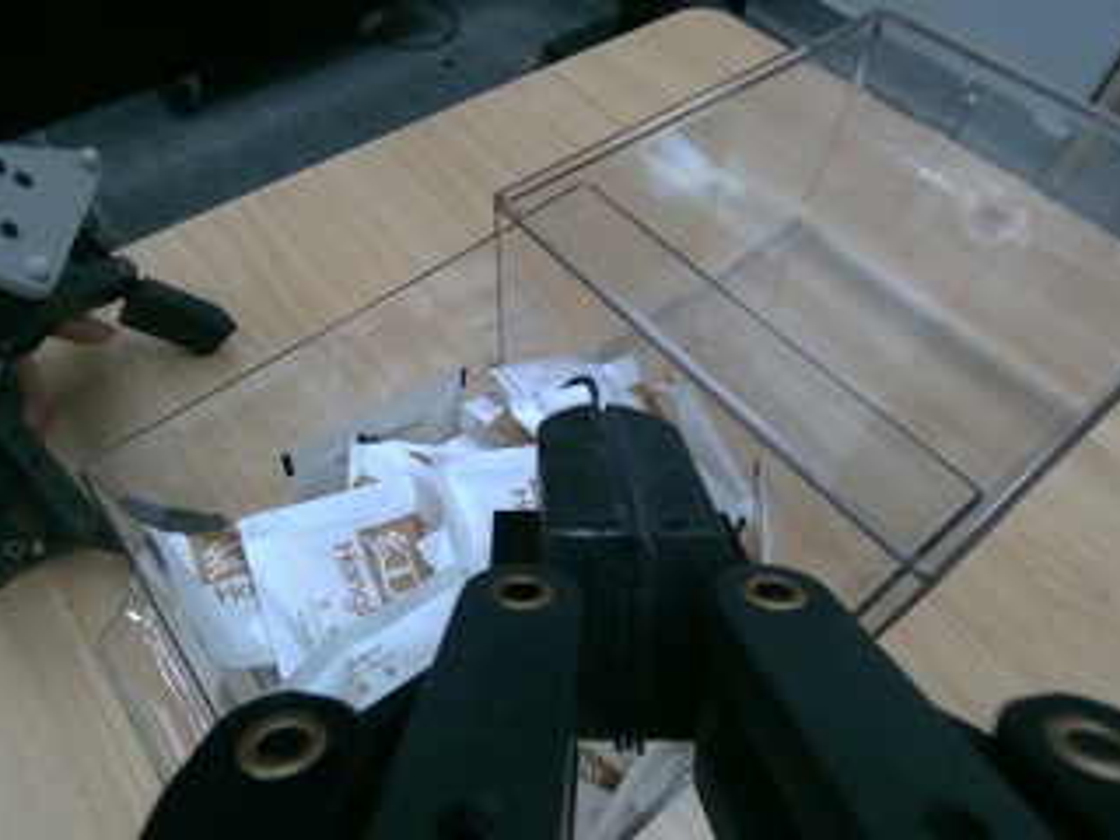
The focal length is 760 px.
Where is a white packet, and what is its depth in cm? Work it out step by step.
Position in the image: (211, 586)
Endpoints: (180, 608), (250, 576)
Size in the image = sqrt((250 - 180)^2 + (608 - 576)^2) = 77 px
Physical size: about 2.0 cm
Depth = focal length * physical size / size in the image = 760 * 2.0 / 77 = 19.7 cm
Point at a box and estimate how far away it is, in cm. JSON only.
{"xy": [883, 250], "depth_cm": 35.7}
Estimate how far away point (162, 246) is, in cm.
36.5
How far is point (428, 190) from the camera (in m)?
0.392
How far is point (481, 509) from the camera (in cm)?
21.6
